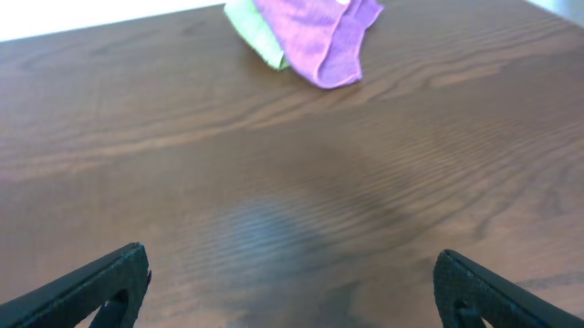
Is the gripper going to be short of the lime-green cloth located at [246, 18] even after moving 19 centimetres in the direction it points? Yes
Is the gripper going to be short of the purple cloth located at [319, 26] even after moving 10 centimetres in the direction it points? Yes
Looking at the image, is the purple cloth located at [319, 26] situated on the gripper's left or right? right
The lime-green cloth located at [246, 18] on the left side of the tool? Yes
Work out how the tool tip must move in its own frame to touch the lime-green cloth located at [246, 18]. Left 5.9 centimetres, then up 8.3 centimetres, then forward 36.3 centimetres
